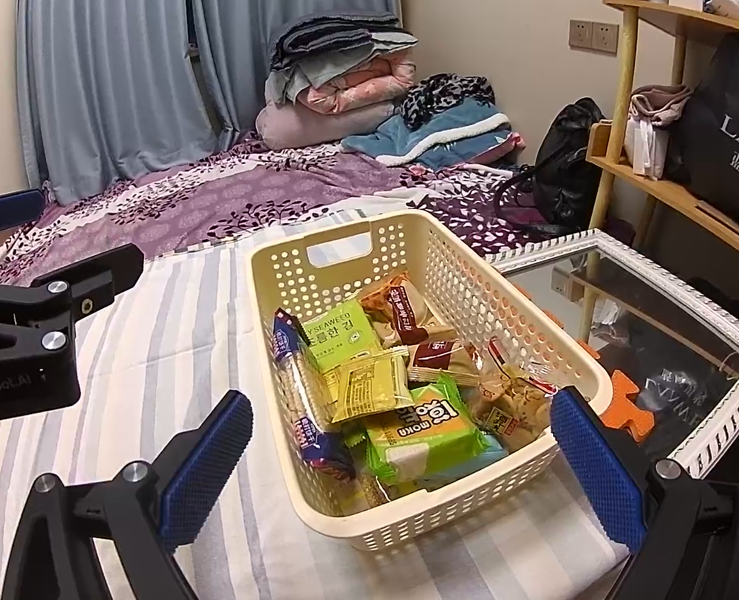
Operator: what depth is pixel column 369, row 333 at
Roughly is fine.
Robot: Roughly 13 inches.
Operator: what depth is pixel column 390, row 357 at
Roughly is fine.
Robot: Roughly 11 inches.
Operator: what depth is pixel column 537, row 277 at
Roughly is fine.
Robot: Roughly 19 inches.
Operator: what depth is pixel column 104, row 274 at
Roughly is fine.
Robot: Roughly 4 inches.
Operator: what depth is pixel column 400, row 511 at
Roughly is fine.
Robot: Roughly 6 inches.
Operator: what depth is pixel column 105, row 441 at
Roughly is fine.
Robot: Roughly 11 inches.
